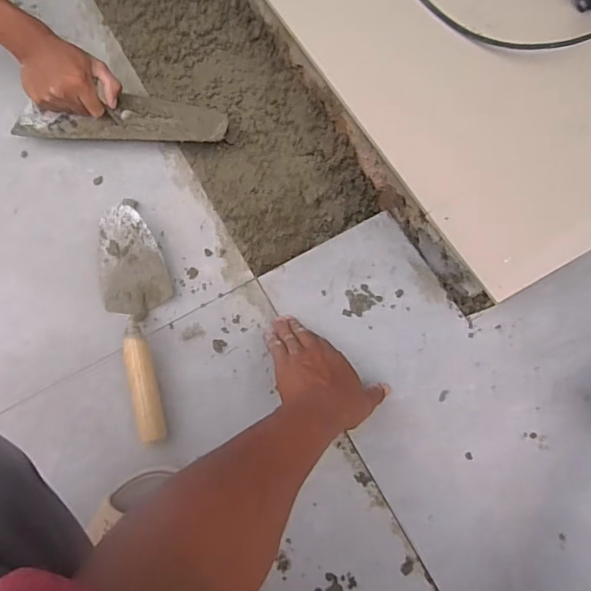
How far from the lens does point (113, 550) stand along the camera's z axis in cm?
24.5

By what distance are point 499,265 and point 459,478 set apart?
243 millimetres

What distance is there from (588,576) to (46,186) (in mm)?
791

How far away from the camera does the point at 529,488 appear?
1.868 ft

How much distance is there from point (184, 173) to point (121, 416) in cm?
33.4

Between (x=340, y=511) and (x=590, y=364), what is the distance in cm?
34.2

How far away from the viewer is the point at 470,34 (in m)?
0.616

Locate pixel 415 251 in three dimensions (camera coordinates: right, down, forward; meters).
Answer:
(0.152, -0.058, 0.638)

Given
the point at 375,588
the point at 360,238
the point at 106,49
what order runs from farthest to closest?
the point at 106,49 > the point at 360,238 > the point at 375,588

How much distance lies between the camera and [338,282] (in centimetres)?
62.6

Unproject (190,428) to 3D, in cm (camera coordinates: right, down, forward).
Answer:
(-12.7, 15.6, 57.4)

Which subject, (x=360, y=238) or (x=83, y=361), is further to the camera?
(x=360, y=238)

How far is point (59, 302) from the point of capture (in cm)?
59.9

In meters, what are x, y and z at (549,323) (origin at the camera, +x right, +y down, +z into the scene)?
(0.305, 0.032, 0.617)

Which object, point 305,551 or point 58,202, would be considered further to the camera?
point 58,202

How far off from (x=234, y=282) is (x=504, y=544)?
421 millimetres

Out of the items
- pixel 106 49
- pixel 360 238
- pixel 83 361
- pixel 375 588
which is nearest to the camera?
pixel 375 588

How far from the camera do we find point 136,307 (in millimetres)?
597

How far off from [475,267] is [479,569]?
32.1 cm

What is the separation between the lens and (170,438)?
1.874 ft

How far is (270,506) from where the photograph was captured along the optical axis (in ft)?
1.107

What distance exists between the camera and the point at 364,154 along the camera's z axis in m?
0.638
